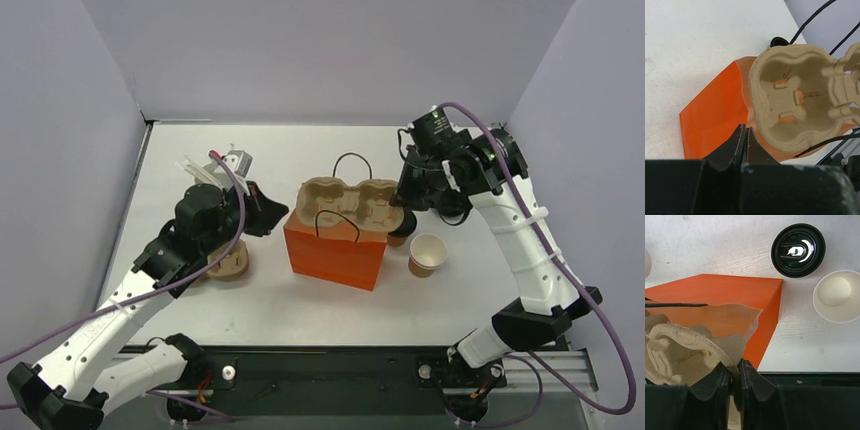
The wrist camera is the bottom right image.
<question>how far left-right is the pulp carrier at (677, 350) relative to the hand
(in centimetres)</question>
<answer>5.0 cm left</answer>
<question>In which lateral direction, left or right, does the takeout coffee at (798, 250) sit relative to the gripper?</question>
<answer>right</answer>
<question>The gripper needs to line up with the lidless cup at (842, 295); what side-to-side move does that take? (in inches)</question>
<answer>8.8 in right</answer>
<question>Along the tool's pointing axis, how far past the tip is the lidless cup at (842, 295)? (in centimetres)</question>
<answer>19.0 cm</answer>
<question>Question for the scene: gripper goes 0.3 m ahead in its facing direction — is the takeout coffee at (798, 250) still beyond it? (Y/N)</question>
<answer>N</answer>
